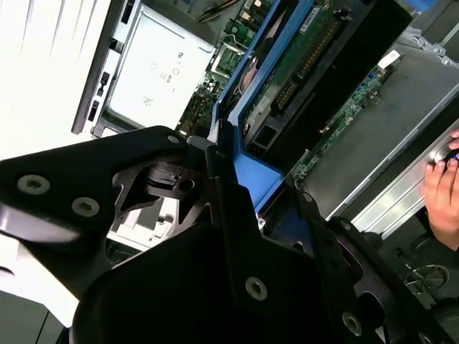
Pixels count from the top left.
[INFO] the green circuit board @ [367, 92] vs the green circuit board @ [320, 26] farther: the green circuit board @ [367, 92]
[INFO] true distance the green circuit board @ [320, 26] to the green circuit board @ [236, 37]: 31.1 centimeters
